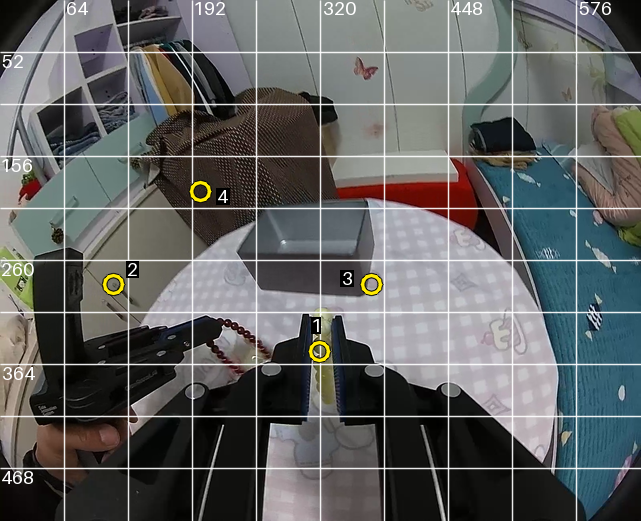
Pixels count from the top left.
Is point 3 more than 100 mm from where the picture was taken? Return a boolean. true
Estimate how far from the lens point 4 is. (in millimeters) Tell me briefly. Point 4 sits about 799 mm away.
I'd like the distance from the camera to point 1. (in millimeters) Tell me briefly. Point 1 sits about 121 mm away.
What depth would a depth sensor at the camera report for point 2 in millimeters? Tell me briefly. Its depth is about 605 mm.
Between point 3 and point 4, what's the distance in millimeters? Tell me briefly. roughly 766 mm
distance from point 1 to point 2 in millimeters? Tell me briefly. Estimated: 839 mm.
